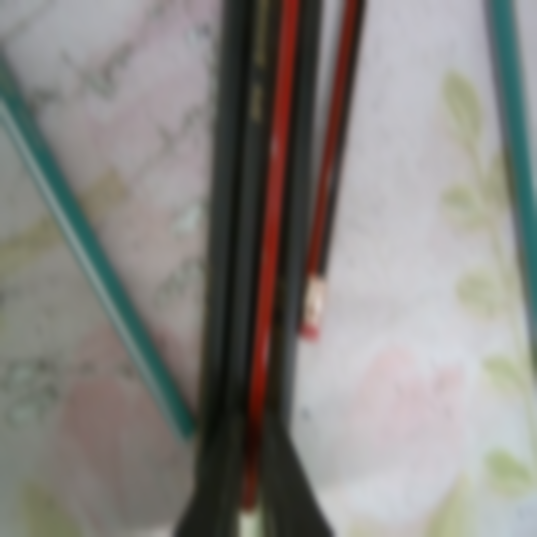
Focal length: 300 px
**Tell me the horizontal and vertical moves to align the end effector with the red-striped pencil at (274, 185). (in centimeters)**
0.7 to the right, then 6.5 up

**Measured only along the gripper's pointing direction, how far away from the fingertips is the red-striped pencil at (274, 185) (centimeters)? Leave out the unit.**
3.2

